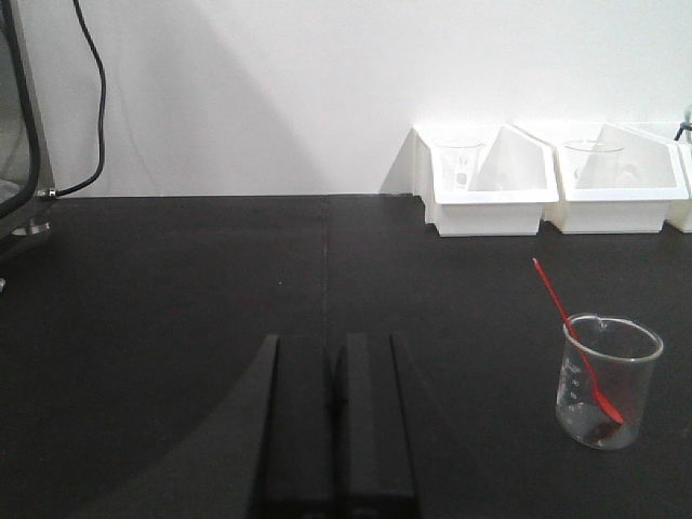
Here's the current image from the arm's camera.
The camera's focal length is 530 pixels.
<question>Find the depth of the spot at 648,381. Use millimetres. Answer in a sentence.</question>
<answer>The camera sees the spot at 648,381 at a depth of 336 millimetres.</answer>
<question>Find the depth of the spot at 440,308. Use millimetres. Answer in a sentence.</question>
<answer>The camera sees the spot at 440,308 at a depth of 529 millimetres.</answer>
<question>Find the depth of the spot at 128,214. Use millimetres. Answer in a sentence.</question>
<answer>The camera sees the spot at 128,214 at a depth of 807 millimetres.</answer>
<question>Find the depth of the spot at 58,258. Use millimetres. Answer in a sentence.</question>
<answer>The camera sees the spot at 58,258 at a depth of 654 millimetres.</answer>
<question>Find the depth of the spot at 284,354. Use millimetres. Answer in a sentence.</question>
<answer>The camera sees the spot at 284,354 at a depth of 107 millimetres.</answer>
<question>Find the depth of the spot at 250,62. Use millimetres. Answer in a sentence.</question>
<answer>The camera sees the spot at 250,62 at a depth of 828 millimetres.</answer>
